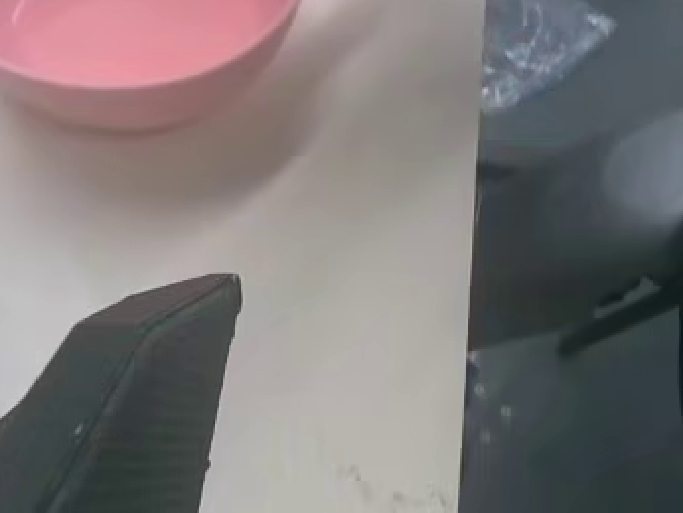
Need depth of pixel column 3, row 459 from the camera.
About 6.6 cm
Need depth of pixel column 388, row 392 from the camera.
About 27.7 cm
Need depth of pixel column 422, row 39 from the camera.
About 35.0 cm
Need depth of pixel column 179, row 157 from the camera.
About 31.7 cm
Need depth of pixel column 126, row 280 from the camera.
About 29.4 cm
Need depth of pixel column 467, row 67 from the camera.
About 34.4 cm
